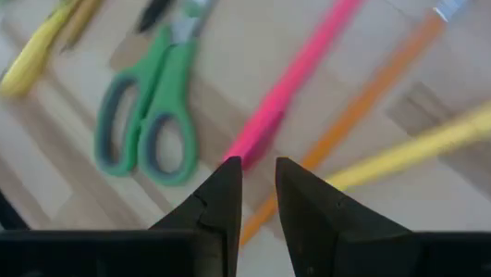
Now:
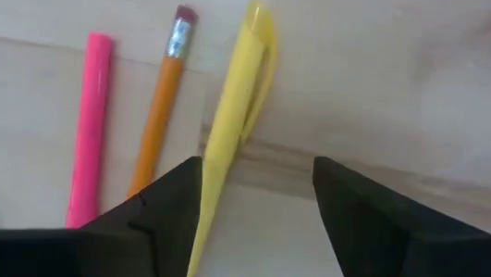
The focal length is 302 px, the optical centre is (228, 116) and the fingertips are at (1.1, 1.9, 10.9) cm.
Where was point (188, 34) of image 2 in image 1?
[462, 4]
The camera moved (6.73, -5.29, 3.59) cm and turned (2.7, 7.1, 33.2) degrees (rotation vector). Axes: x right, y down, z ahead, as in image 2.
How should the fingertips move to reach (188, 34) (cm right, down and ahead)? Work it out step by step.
Same point in image 1: (462, 4)
Lens distortion: small
With the camera's turn undone = (462, 4) rotated by (-2.7, -7.1, -33.2) degrees = (321, -64)
Parallax in x = 321 - 188 = 133 px
Pixels from centre = 321 - 228 = 93 px
Depth = (focal length · move right - pixels from centre · move ahead) / parallax = (302 · 6.73 - 93 · 3.59) / 133 = (2032.46 - 333.87) / 133 = 1698.59 / 133 = 12.8 cm
Right of the camera = (x - centre x) · depth / focal length = (188 - 228) · 12.8 / 302 = -1.7 cm
Down from the camera = (y - centre y) · depth / focal length = (34 - 116) · 12.8 / 302 = -3.5 cm
From the fingertips = (right, down, depth) - fingertips = (-1.7, -3.5, 12.8) - (1.1, 1.9, 10.9) = (-2.8, -5.4, 1.9) cm
Would the fingertips close on that exact spot? no
